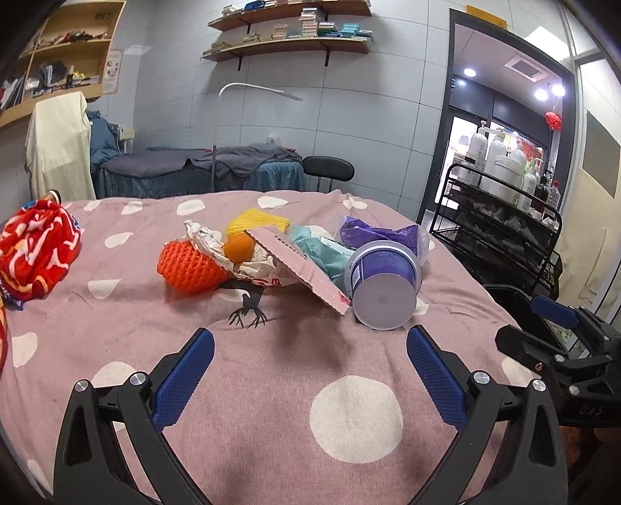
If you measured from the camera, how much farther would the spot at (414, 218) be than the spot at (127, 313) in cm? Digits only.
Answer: 116.3
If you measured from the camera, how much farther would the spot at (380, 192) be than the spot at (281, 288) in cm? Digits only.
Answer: 112.9
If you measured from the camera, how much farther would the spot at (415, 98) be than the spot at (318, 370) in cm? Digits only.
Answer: 86.7
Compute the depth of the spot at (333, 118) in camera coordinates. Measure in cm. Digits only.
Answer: 127.9
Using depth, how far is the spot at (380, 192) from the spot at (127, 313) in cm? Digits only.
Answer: 142.3
